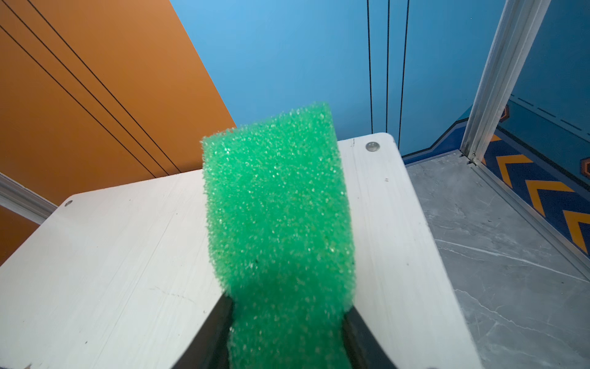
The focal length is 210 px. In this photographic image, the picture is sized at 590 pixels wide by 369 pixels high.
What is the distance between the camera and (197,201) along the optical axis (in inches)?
9.21

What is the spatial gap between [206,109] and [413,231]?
0.459m

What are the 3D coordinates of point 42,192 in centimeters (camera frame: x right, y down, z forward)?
(-68.0, 3.6, 57.2)

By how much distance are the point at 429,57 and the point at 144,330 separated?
0.605 m

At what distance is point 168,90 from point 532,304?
76.0 centimetres

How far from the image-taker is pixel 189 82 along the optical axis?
1.397 ft

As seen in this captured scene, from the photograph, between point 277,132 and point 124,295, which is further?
point 124,295

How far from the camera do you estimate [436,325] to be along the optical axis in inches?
4.12

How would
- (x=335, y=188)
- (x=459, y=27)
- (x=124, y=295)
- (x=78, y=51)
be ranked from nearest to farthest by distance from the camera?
(x=335, y=188) → (x=124, y=295) → (x=78, y=51) → (x=459, y=27)

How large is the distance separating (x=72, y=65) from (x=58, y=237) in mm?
307

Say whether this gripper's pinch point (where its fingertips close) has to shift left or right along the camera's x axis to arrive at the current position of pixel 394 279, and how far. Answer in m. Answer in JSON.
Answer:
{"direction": "right", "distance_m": 0.064}

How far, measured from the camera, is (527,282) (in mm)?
365

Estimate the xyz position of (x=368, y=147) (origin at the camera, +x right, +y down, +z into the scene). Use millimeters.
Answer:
(78, -28, 201)

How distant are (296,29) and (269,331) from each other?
43.9 centimetres

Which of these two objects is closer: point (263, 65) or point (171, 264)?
point (171, 264)

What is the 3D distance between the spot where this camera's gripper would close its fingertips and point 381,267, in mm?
70

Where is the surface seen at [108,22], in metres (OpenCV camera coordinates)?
(-0.306, -0.248, 0.352)

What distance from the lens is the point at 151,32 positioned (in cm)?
36.6

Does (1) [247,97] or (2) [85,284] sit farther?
(1) [247,97]

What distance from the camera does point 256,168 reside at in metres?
0.093

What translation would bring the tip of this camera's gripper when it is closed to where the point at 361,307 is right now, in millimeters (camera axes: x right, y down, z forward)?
(43, 20, 26)

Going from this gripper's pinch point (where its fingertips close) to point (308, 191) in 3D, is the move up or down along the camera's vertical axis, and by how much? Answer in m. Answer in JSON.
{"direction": "up", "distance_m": 0.046}

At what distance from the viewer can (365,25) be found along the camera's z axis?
15.39 inches

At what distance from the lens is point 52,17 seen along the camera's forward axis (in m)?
0.339

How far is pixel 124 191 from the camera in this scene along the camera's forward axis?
0.990 ft

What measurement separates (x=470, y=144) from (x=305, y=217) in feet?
2.304

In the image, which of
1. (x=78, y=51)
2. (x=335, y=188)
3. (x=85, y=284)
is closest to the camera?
(x=335, y=188)
